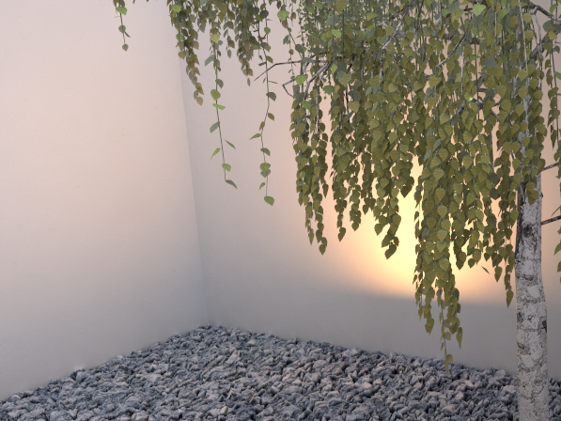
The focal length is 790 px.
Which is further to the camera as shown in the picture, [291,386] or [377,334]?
[377,334]

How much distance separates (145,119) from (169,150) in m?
0.22

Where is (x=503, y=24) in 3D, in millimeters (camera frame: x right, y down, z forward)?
(418, -359, 1478)

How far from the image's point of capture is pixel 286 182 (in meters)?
4.06

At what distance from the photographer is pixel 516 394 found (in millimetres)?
3040

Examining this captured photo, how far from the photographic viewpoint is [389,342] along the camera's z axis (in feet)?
12.3

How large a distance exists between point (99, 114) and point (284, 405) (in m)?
1.79

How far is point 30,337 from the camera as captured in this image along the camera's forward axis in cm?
396

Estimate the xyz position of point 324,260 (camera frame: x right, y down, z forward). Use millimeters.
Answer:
(226, 250, 3959)

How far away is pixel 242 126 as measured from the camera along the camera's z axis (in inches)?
166

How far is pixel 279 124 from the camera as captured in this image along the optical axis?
13.2ft

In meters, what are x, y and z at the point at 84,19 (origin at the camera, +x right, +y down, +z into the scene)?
(-0.93, -0.92, 4.09)

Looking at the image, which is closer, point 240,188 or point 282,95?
point 282,95

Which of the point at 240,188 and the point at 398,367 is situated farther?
the point at 240,188

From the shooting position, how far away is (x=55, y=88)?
4007 millimetres

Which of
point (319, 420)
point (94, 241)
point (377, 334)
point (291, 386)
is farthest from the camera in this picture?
point (94, 241)

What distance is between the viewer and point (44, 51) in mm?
3965

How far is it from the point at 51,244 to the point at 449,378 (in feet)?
6.52

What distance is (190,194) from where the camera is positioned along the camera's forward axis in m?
4.56

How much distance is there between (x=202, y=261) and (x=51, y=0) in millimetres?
1551

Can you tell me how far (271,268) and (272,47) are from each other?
44.6 inches

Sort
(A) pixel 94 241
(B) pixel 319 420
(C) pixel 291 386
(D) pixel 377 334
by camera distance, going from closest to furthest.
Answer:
(B) pixel 319 420, (C) pixel 291 386, (D) pixel 377 334, (A) pixel 94 241

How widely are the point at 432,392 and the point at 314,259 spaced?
108 centimetres
